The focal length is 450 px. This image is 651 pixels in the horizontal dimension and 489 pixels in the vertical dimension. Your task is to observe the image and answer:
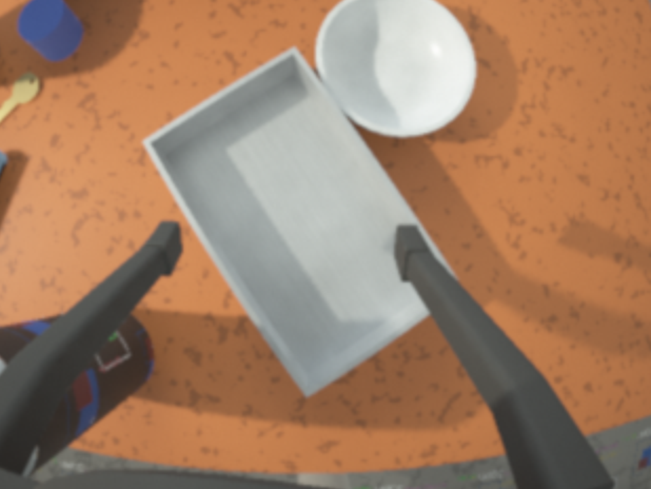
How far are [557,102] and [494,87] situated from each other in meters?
0.047

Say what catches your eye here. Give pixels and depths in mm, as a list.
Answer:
- cylinder [49, 26]: 209 mm
- bowl [395, 62]: 249 mm
- key [20, 95]: 234 mm
- tray [293, 218]: 244 mm

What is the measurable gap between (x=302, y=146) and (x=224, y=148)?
4.3cm

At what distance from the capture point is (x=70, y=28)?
22.3 centimetres

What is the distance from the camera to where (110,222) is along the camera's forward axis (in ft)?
0.787

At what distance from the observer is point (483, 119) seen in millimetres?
256

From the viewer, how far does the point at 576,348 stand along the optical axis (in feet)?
0.843

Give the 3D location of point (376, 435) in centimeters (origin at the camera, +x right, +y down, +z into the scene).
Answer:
(2.9, 11.1, 24.7)

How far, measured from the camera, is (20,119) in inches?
9.30

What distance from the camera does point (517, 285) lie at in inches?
10.04

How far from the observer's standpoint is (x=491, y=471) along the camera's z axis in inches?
45.37

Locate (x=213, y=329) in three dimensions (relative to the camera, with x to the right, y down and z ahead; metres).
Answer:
(-0.060, 0.048, 0.243)

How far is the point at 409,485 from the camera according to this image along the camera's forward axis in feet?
3.727
